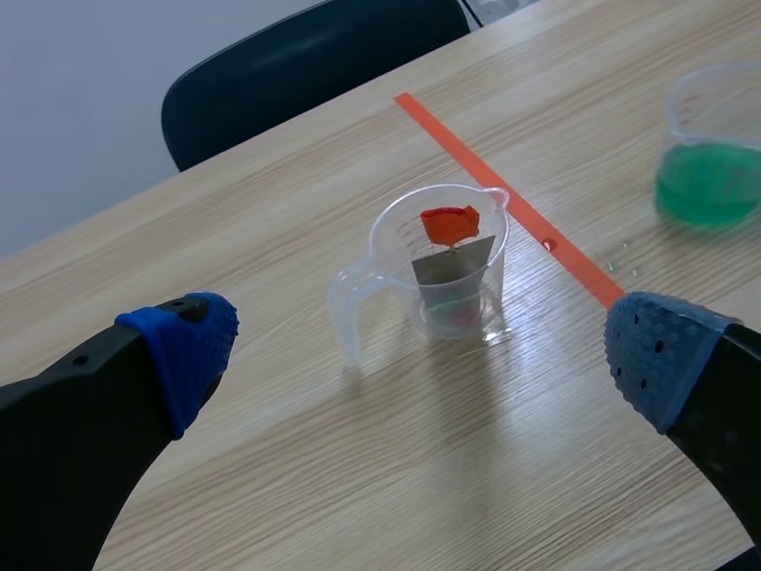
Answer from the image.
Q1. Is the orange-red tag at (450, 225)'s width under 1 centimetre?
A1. No.

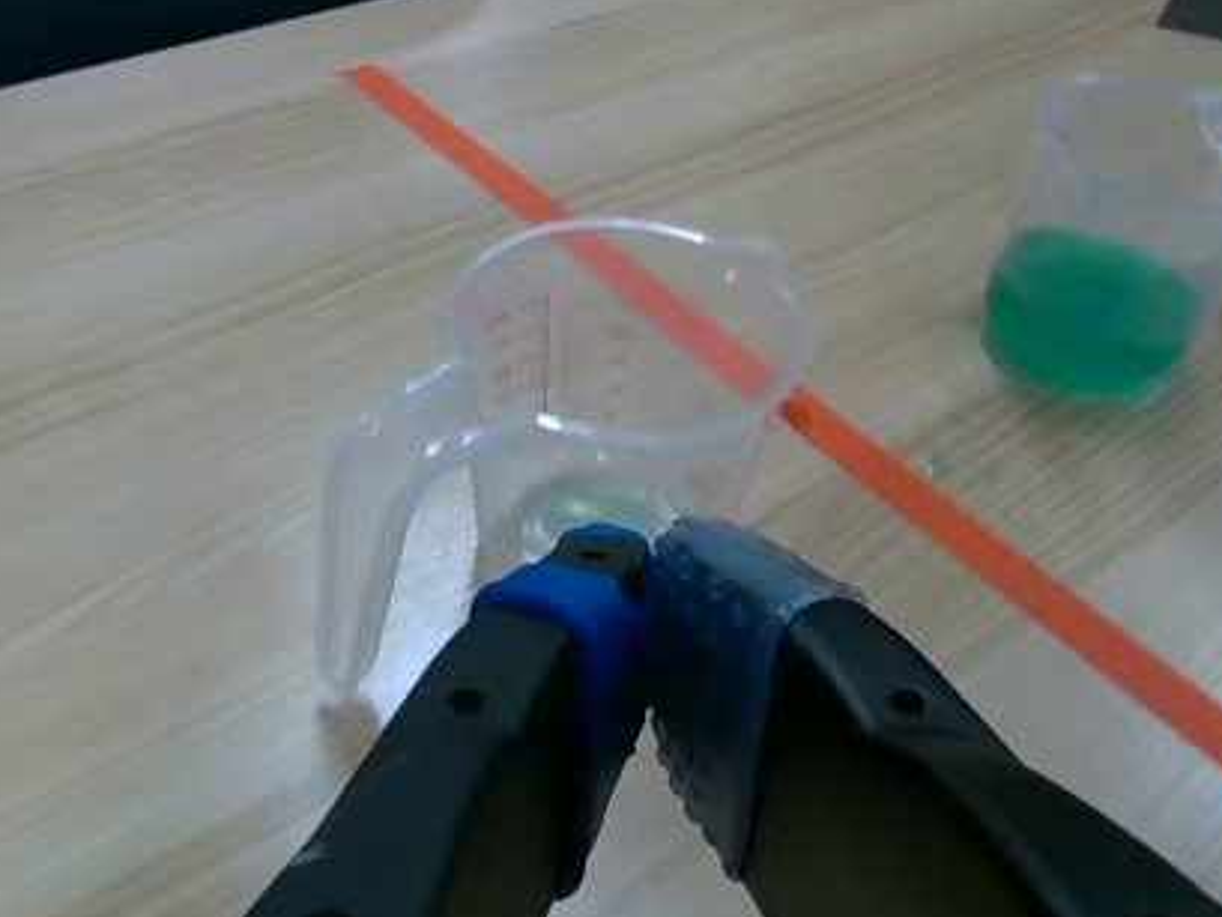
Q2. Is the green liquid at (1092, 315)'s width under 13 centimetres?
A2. Yes.

